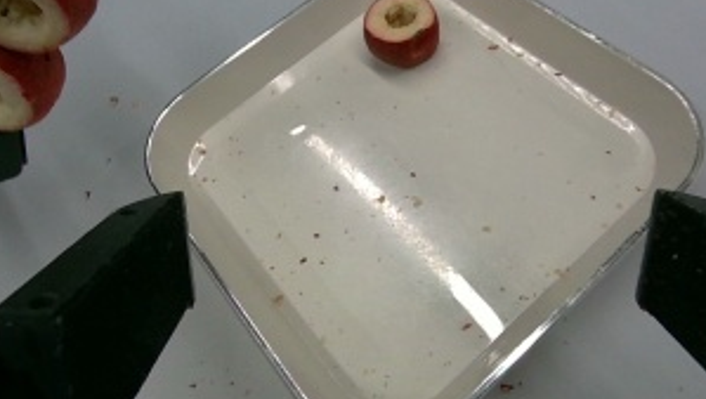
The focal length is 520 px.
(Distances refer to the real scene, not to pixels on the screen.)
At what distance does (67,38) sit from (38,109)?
0.03 meters

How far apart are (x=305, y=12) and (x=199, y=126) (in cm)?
6.3

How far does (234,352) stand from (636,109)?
0.517 feet

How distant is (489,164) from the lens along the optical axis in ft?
0.58

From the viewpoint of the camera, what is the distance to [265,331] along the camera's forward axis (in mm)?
156

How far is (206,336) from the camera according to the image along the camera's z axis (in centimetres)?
17.4

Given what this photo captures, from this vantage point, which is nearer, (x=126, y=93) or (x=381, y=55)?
(x=381, y=55)

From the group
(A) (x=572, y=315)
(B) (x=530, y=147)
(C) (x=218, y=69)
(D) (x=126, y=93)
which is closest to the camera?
(A) (x=572, y=315)

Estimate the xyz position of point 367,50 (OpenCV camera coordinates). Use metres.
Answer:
(0.006, -0.062, 0.211)

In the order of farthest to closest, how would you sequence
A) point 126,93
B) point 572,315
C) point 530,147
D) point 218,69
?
1. point 126,93
2. point 218,69
3. point 530,147
4. point 572,315

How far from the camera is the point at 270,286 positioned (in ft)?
0.57

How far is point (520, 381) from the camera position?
15.0 centimetres

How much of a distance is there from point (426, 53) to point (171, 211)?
13.5 centimetres

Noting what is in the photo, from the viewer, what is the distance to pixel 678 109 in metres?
0.16

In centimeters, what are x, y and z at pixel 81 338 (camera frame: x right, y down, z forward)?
(-3.3, 1.7, 6.4)

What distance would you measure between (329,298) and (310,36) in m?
0.11

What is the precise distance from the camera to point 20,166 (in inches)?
6.31

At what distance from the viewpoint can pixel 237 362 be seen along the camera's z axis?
0.553 ft

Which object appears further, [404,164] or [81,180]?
[81,180]

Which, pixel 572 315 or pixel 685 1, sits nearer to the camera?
pixel 572 315

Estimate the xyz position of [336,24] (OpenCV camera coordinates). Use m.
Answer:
(-0.007, -0.076, 0.219)

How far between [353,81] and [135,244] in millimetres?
144

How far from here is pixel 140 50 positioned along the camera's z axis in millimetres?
243
